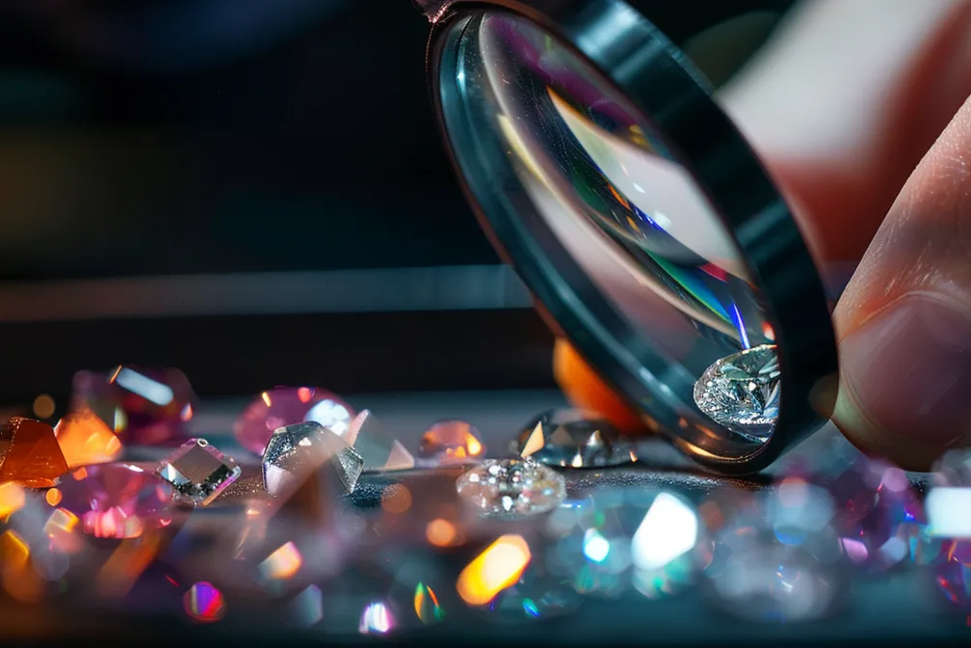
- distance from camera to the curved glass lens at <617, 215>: 113 millimetres
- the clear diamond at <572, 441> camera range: 120 millimetres
